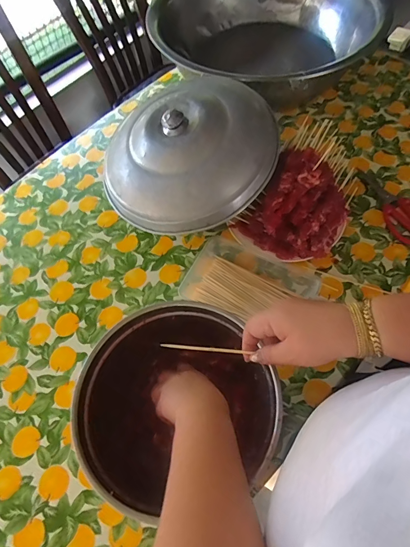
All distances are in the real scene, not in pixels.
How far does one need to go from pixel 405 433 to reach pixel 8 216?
885 mm

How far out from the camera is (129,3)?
1.37 meters

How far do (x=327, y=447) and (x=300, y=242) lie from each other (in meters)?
0.43

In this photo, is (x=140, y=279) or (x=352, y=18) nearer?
(x=140, y=279)

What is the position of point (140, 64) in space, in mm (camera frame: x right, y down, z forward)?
(-283, -924, 1512)

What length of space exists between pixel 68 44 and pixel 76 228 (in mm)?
1103

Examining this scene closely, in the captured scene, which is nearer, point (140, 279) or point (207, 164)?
point (207, 164)

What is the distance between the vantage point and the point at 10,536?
520 millimetres

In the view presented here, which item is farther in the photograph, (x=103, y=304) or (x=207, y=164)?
(x=103, y=304)

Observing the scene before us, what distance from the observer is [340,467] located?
257 mm

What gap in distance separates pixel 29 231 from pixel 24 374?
0.33 meters

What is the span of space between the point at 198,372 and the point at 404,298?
0.29 meters

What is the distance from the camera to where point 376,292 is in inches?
26.20

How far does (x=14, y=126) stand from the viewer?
1.23m

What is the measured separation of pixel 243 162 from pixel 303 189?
0.402 feet

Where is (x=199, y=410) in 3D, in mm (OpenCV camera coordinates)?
(-7, 162, 404)

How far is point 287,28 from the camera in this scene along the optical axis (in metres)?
1.07

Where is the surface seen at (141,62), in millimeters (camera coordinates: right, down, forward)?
(-280, -929, 1506)

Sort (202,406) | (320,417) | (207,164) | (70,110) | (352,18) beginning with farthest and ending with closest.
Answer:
(70,110)
(352,18)
(207,164)
(202,406)
(320,417)

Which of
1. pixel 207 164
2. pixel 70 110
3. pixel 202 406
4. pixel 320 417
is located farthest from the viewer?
pixel 70 110

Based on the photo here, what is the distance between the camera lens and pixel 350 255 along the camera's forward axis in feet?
2.33

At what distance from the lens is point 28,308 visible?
2.284ft

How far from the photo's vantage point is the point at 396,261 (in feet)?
2.28
